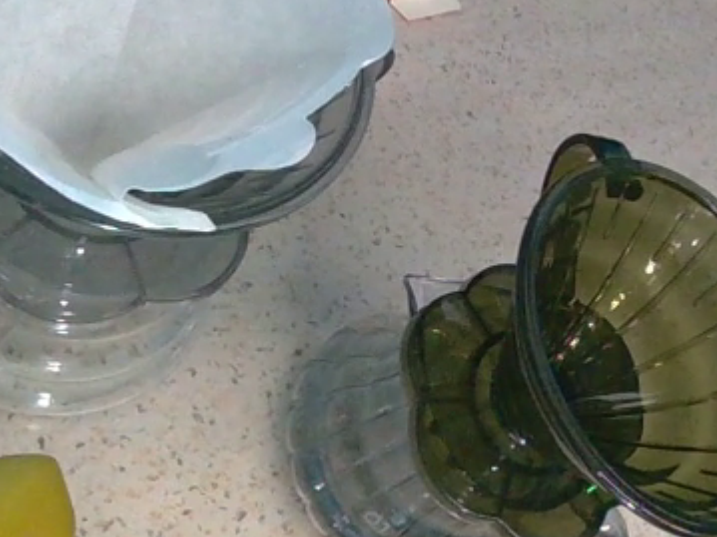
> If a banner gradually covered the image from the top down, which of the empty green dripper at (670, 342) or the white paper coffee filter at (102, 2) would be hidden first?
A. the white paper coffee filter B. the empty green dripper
A
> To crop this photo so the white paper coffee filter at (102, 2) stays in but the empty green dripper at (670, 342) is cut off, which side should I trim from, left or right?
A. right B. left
A
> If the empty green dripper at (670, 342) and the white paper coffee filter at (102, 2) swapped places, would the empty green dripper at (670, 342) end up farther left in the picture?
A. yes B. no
A
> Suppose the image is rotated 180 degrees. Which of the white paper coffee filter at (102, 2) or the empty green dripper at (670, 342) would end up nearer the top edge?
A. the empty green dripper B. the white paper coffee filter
A
